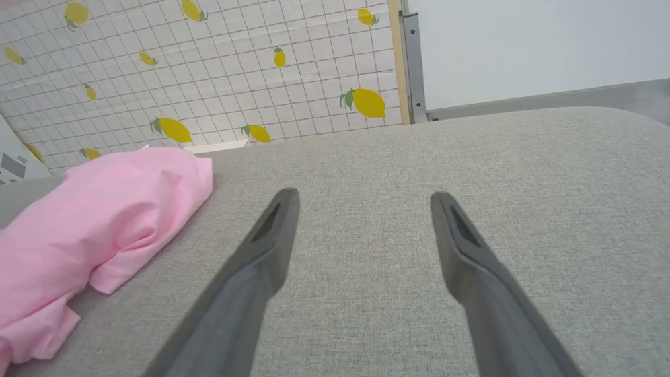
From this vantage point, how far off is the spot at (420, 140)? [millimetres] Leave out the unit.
339
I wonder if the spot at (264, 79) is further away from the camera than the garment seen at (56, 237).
Yes.
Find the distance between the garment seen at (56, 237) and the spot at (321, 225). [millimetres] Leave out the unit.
176
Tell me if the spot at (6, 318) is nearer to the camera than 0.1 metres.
No.
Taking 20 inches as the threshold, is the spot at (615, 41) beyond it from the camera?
Yes.
